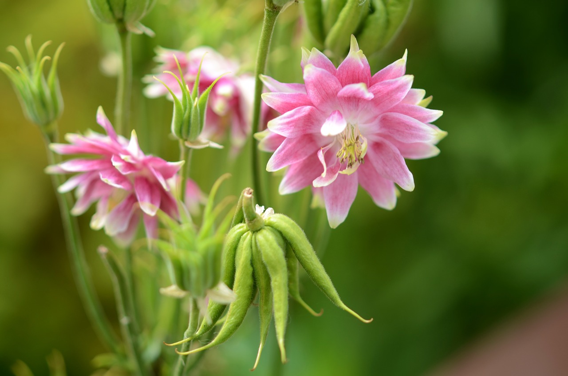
To grasp the pink columbine flower at column 349, row 129, what opening width is needed? Roughly is fine. Tell me briefly.
Answer: Just about 4 cm.
Where along the depth axis is the green seed pod at column 262, row 296, counting from the camera? Roughly is fine. Tell me briefly.
Answer: 19 cm from the camera.
Give me the range from the camera to the pink columbine flower at column 349, row 129. Roughly is fine. Answer in a sentence.
Answer: I'd estimate 21 cm.
